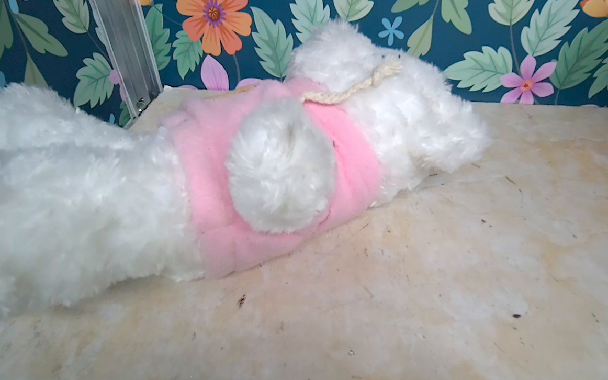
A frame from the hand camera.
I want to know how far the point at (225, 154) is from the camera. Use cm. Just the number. 18.1
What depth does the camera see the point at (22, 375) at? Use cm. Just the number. 18.6
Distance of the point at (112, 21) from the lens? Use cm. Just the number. 40.4
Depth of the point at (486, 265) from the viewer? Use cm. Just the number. 23.1
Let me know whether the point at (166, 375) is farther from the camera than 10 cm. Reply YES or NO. YES
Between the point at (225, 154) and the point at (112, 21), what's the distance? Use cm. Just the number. 32.1
